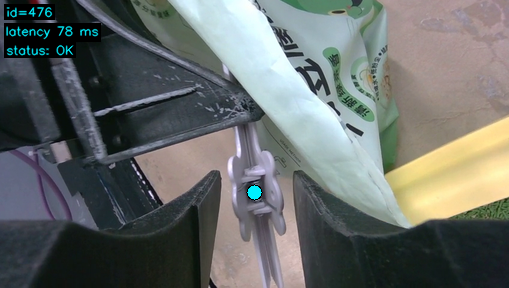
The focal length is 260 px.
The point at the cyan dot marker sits 0.5 inches from the gripper's fingertips.
